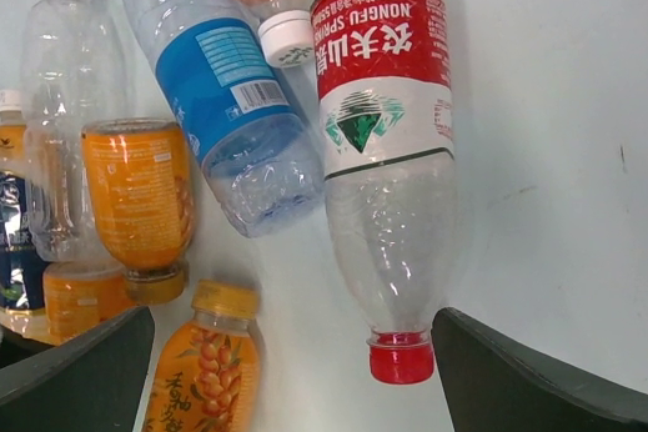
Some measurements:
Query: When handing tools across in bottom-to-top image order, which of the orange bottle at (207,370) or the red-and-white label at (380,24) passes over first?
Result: the orange bottle
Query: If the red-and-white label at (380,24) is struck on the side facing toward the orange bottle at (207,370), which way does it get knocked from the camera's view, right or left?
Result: right
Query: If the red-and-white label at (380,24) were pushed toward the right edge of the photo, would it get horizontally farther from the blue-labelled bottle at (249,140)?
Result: yes
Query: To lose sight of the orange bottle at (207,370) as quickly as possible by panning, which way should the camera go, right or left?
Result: right
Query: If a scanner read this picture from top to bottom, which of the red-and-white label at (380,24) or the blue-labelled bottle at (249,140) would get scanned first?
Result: the red-and-white label
